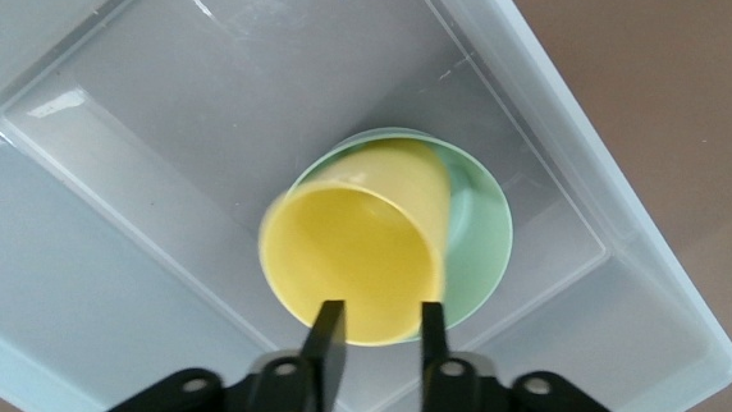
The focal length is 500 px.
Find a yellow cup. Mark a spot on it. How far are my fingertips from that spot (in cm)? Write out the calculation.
Where the fingertips would meet: at (382, 330), depth: about 16.4 cm
Yellow cup: at (356, 233), depth: about 26.6 cm
Forward = object depth - fingertip depth = 26.6 - 16.4 = 10.2 cm
Right of the fingertips: about -2.0 cm
Down from the fingertips: about -1.3 cm
Distance = sqrt(forward^2 + right^2 + down^2) = sqrt(10.2^2 + (-2.0)^2 + (-1.3)^2) = 10.5 cm
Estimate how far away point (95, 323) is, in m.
0.250
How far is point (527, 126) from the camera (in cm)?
27.0
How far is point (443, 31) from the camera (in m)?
0.248
